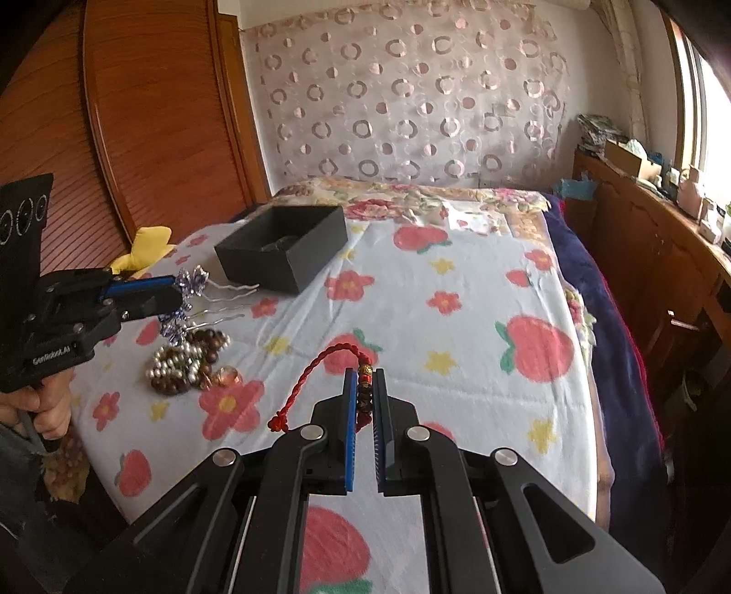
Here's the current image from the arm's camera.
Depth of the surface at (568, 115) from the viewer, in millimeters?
about 1200 mm
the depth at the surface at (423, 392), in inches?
about 8.0 in
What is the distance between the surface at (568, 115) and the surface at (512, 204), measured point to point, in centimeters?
about 119.1 cm
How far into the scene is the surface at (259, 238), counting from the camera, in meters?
about 0.380 m
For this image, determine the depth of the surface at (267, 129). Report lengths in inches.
about 74.1 in
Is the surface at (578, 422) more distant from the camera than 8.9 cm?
yes
